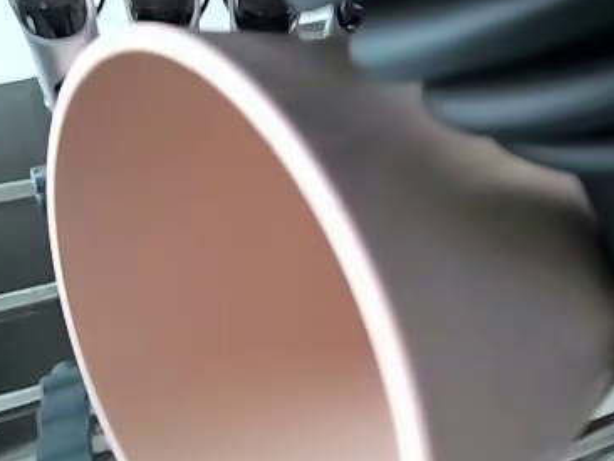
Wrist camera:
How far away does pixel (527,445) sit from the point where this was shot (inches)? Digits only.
2.3
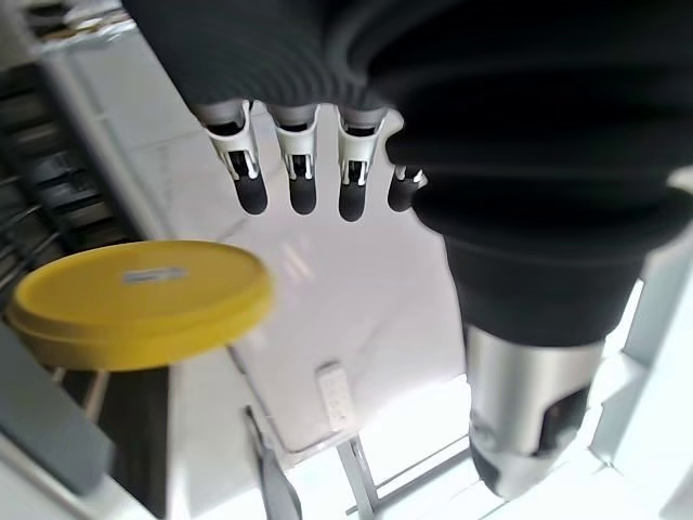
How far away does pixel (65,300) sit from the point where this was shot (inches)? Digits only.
9.2
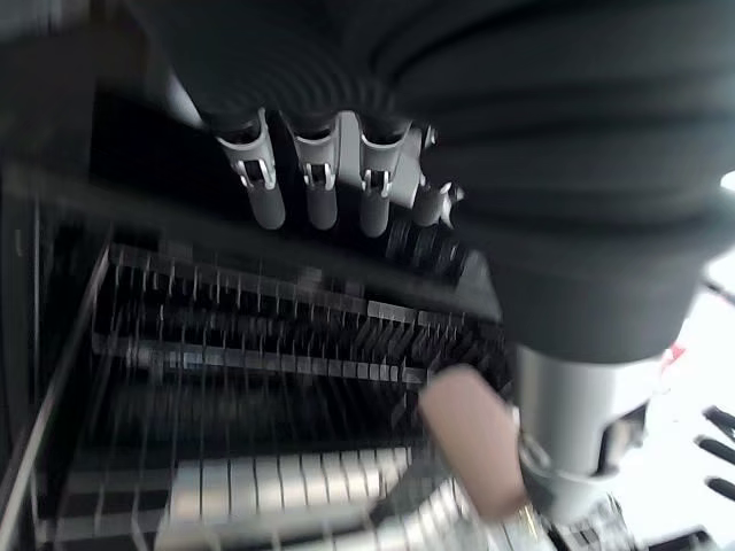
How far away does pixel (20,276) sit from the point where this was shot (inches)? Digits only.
8.1
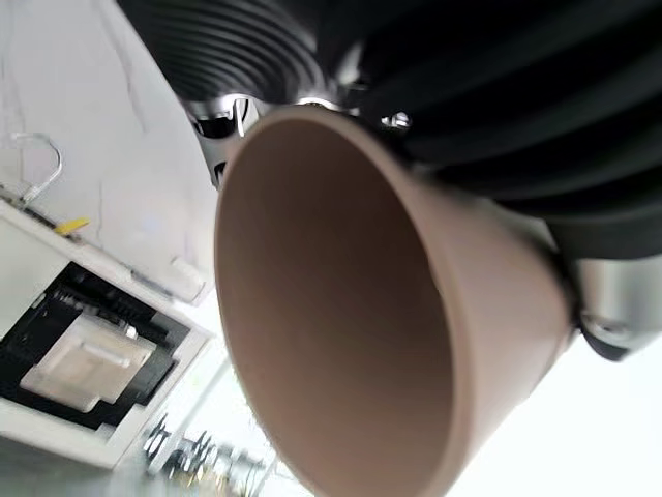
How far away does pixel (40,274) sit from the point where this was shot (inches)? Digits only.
48.3
